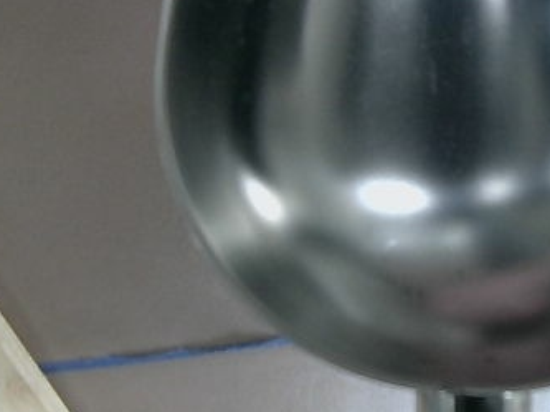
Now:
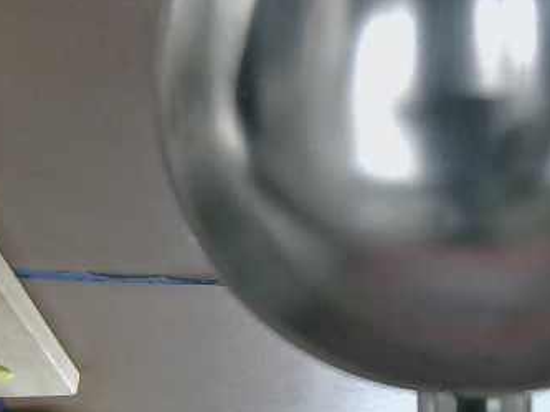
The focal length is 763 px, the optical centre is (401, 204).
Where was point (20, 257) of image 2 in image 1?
[42, 349]
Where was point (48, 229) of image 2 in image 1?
[64, 310]
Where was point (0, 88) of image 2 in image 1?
[1, 161]
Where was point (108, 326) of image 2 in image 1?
out of view
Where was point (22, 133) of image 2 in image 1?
[26, 205]
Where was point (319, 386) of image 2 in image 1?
out of view
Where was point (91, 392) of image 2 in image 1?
out of view
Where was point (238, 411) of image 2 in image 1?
out of view
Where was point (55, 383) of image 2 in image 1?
out of view
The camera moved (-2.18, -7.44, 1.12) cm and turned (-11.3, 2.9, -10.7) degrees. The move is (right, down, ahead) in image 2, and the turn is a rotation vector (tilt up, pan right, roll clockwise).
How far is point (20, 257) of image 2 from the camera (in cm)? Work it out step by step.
In image 1: (42, 349)
Lens distortion: small
Corrected for the turn = (42, 349) rotated by (11.3, -2.9, 10.7) degrees = (-10, 126)
Parallax in y = 126 − 257 = -131 px
Pixels from centre = 126 − 204 = -78 px
Depth = (focal length × move down − pixels from centre × move ahead) ÷ parallax = (763 × (-7.44) − (-78) × 1.12) ÷ (-131) = (-5676.72 − (-87.36)) ÷ (-131) = -5589.36 ÷ (-131) = 42.7 cm
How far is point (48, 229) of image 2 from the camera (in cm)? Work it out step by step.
In image 1: (64, 310)
Lens distortion: small
Corrected for the turn = (64, 310) rotated by (11.3, -2.9, 10.7) degrees = (17, 91)
Parallax in y = 91 − 229 = -138 px
Pixels from centre = 91 − 204 = -113 px
Depth = (focal length × move down − pixels from centre × move ahead) ÷ parallax = (763 × (-7.44) − (-113) × 1.12) ÷ (-138) = (-5676.72 − (-126.56)) ÷ (-138) = -5550.16 ÷ (-138) = 40.2 cm
